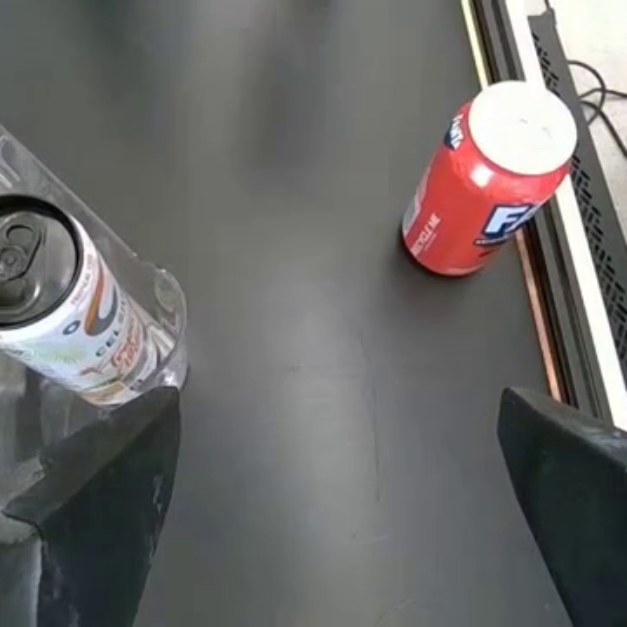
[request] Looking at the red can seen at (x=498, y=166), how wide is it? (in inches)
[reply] It measures about 2.4 inches.
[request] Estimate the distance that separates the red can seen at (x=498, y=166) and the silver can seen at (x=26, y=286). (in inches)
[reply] approx 8.6 inches
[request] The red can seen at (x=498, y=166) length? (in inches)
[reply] Around 5.0 inches, longest side.
